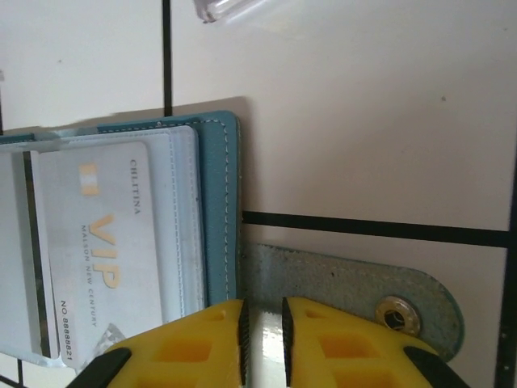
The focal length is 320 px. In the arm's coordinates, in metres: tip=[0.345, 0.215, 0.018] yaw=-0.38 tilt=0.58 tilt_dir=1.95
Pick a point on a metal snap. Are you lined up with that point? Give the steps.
Metal snap: at (397, 315)
Spot straight below the gripper: (274, 306)
Offset right in the picture ≈ 0.035 m
Offset up in the picture ≈ 0.003 m
Picture right, in the arm's axes = (cos(yaw), sin(yaw)) = (cos(-0.38), sin(-0.38)) = (0.929, -0.371)
Picture up, in the arm's axes = (-sin(yaw), cos(yaw)) = (0.371, 0.929)
Move = offset right × picture right + offset up × picture up = 0.035 × (0.929, -0.371) + 0.003 × (0.371, 0.929) = (0.034, -0.010) m
Target = tip + move = (0.345, 0.215) + (0.034, -0.010) = (0.379, 0.205) m
Length of the move = √(0.034² + (-0.010)²) = 0.035 m
Lined up (within 0.02 m)? 0.035 ≥ 0.02, so no
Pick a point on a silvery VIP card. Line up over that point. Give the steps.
Silvery VIP card: at (97, 242)
Spot straight below the gripper: (274, 306)
Offset right in the picture ≈ -0.065 m
Offset up in the picture ≈ 0.018 m
Picture right, in the arm's axes = (cos(yaw), sin(yaw)) = (cos(-0.38), sin(-0.38)) = (0.929, -0.371)
Picture up, in the arm's axes = (-sin(yaw), cos(yaw)) = (0.371, 0.929)
Move = offset right × picture right + offset up × picture up = -0.065 × (0.929, -0.371) + 0.018 × (0.371, 0.929) = (-0.054, 0.041) m
Target = tip + move = (0.345, 0.215) + (-0.054, 0.041) = (0.291, 0.256) m
Length of the move = √((-0.054)² + 0.041²) = 0.068 m
Lined up to begin with (within 0.02 m)? 0.068 ≥ 0.02, so no
